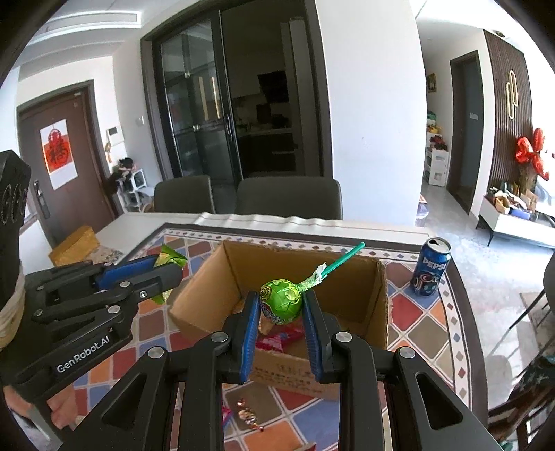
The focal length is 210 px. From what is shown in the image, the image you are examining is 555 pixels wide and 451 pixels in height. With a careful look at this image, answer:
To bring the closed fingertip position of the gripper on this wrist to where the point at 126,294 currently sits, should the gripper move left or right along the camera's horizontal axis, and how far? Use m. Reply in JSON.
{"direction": "left", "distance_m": 0.084}

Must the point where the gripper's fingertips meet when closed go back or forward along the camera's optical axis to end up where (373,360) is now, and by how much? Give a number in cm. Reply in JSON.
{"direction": "back", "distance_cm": 7.0}

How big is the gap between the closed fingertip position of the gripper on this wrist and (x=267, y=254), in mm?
171

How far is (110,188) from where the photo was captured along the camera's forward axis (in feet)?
5.534

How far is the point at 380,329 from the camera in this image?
0.184m

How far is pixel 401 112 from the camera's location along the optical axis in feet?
3.036

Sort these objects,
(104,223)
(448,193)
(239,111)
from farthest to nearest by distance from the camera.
(239,111) → (448,193) → (104,223)

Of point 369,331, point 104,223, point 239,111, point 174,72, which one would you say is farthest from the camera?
point 239,111

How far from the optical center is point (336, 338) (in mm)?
74

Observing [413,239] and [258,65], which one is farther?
[258,65]

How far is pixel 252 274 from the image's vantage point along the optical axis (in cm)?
33.5

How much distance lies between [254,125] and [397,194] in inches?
112.80

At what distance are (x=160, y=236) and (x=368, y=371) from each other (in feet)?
2.577

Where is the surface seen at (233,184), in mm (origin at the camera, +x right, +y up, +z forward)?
(-397, 455, 1731)

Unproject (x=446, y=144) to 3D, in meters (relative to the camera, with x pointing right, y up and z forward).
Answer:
(2.583, 1.462, 2.334)

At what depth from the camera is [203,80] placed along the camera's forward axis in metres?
1.258

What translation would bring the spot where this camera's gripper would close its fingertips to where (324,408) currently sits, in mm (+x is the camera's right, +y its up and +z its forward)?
(59, -195, 91)

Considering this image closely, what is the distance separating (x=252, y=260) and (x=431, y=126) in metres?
3.929

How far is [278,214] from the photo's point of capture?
0.714 m

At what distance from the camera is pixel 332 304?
31.4cm

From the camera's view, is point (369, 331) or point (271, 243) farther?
point (271, 243)

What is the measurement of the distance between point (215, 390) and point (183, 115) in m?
1.986

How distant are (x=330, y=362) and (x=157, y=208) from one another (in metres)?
1.108

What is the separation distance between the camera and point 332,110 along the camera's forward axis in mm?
1059

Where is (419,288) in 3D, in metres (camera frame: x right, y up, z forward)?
(0.272, -0.096, 0.345)

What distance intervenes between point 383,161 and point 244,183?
2.949 feet

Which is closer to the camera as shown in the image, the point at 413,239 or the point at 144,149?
the point at 413,239
